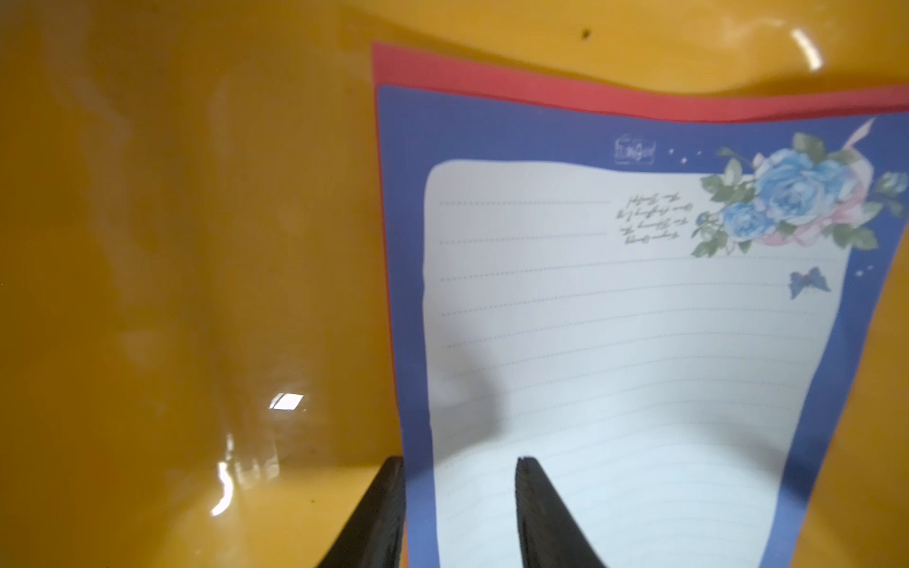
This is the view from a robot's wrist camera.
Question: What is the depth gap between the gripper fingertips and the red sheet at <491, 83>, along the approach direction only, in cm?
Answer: 2.8

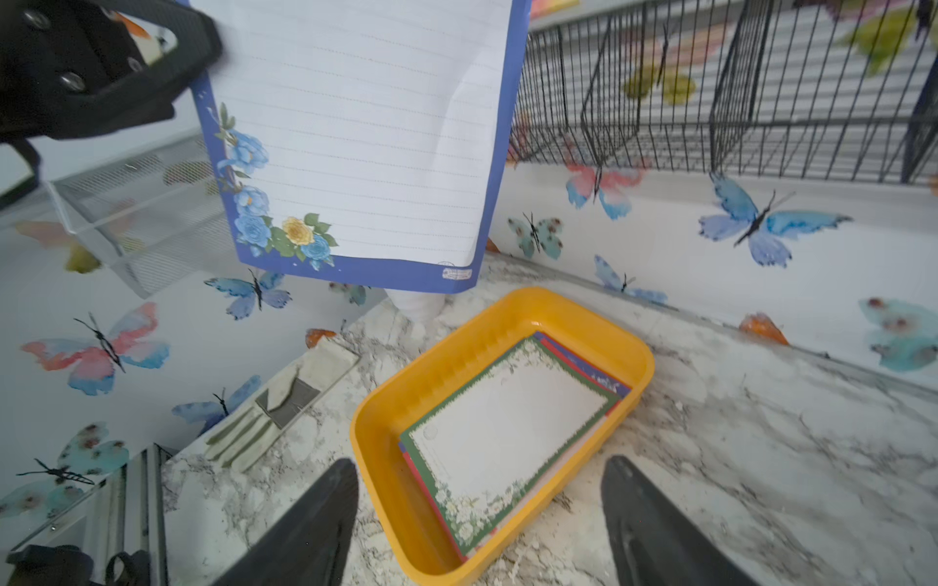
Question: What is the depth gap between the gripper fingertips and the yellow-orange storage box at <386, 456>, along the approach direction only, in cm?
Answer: 23.8

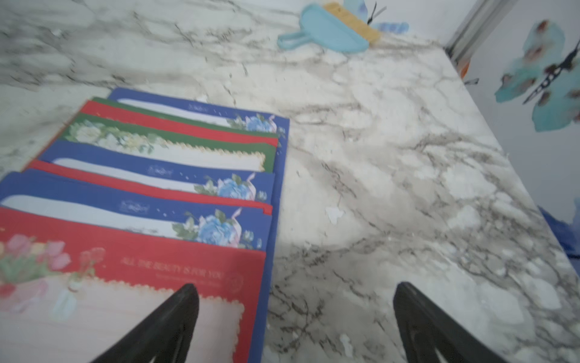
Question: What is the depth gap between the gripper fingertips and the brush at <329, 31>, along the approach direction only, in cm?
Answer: 29.7

